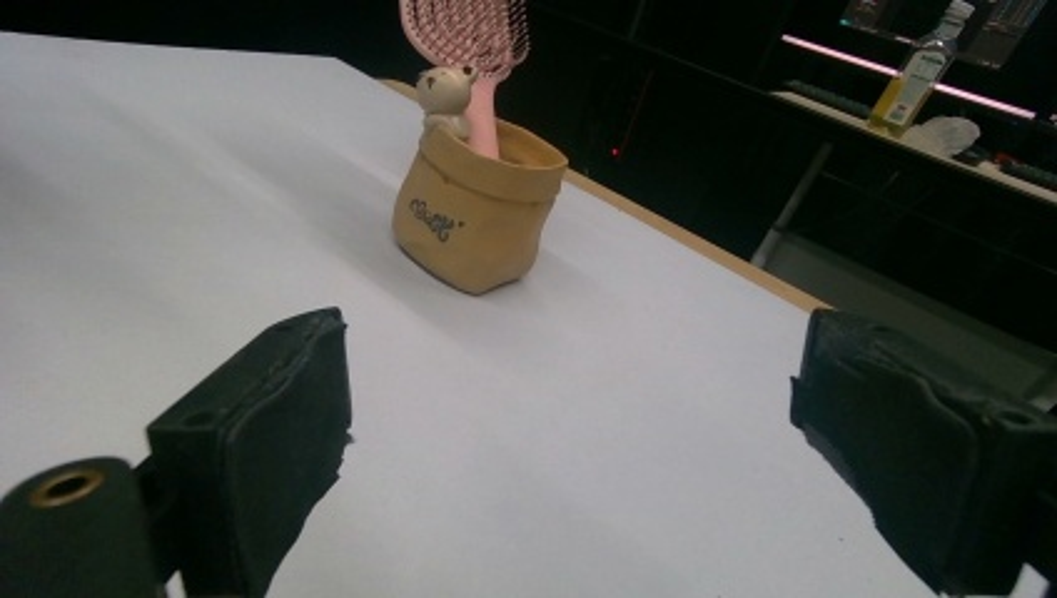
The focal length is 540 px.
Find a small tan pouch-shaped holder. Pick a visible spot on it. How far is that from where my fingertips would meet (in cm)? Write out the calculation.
Where the fingertips would meet: pixel (570, 330), depth ≈ 11.2 cm
Small tan pouch-shaped holder: pixel (474, 203), depth ≈ 26.8 cm
Forward = object depth − fingertip depth = 26.8 − 11.2 = 15.6 cm
Right of the fingertips ≈ -3.5 cm
Down from the fingertips ≈ -5.4 cm
Straight-line distance = √(forward² + right² + down²) = √(15.6² + (-3.5)² + (-5.4)²) = 16.9 cm
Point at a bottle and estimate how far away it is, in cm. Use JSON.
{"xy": [908, 90], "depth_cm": 107.7}
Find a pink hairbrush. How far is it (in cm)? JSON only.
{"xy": [464, 31], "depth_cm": 30.2}
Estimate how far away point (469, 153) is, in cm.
25.8
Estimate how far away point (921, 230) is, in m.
1.566
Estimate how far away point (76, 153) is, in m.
0.299
